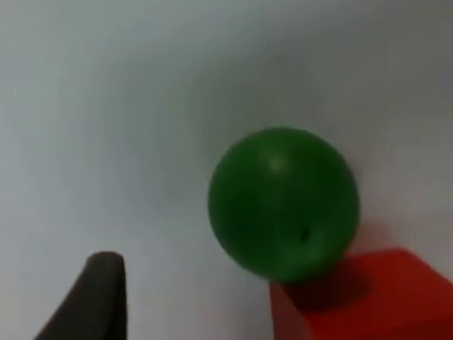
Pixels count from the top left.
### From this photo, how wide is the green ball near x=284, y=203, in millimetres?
About 44 mm

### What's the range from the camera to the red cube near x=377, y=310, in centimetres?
About 18.3 cm

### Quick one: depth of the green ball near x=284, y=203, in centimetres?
About 17.8 cm

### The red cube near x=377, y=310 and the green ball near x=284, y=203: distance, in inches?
About 1.6 in

